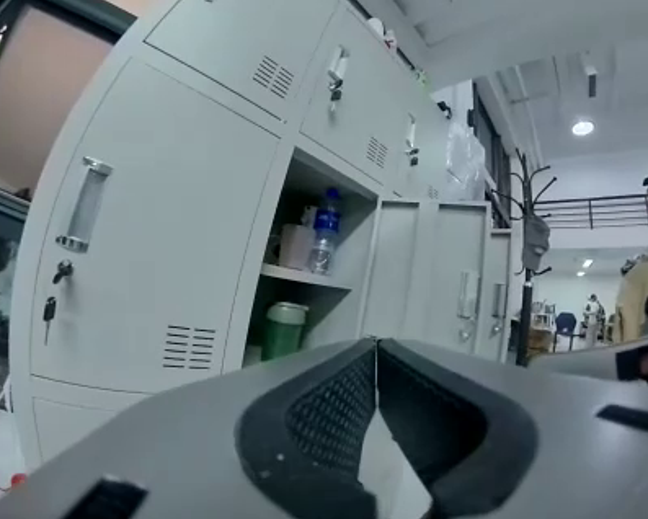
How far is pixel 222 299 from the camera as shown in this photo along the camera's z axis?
356 mm

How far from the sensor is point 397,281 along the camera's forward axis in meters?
0.516

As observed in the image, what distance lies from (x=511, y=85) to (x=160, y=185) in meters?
5.452

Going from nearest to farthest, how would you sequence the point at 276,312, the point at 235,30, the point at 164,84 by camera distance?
the point at 164,84 < the point at 235,30 < the point at 276,312

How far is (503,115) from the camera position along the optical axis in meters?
3.459

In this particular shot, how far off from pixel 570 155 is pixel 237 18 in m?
7.570

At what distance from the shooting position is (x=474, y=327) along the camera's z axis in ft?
1.401

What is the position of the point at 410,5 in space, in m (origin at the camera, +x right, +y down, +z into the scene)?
(0.502, -1.646, 1.029)

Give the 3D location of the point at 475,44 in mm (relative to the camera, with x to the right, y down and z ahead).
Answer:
(965, -1410, 1052)

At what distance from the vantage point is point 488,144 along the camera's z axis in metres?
3.830

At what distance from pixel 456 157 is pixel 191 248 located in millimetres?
952

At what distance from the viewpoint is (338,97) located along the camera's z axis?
412mm

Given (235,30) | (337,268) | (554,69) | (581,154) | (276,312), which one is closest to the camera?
(235,30)

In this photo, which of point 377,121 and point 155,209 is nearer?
point 155,209

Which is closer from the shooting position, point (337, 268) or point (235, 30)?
point (235, 30)

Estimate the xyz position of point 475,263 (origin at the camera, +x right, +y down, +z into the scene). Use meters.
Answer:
(0.304, 0.016, 0.442)

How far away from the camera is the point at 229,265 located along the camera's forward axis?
359mm

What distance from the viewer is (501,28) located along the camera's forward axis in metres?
0.882

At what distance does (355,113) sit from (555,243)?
6636 mm

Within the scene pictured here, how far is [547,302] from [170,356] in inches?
256.82

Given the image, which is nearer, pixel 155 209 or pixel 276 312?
pixel 155 209

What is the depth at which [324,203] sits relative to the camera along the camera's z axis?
24.77 inches

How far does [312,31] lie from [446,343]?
2.323ft
